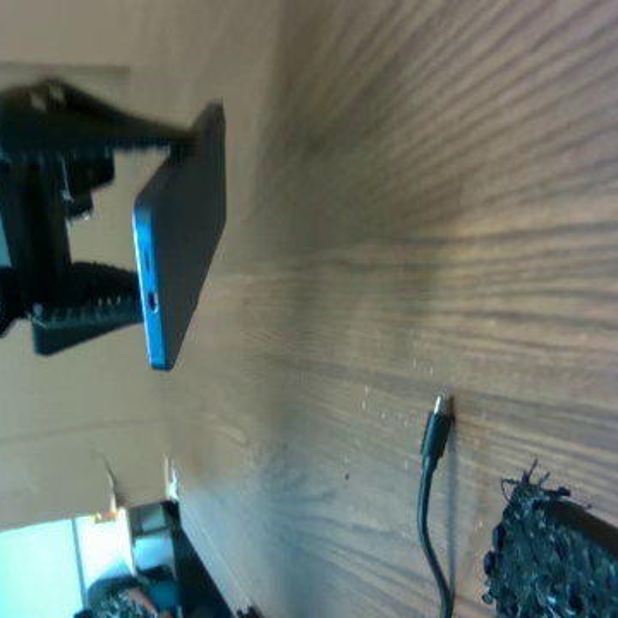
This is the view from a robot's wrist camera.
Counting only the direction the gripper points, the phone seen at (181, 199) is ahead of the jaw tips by 6.0 inches.
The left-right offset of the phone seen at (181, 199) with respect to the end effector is 0.9 inches left.
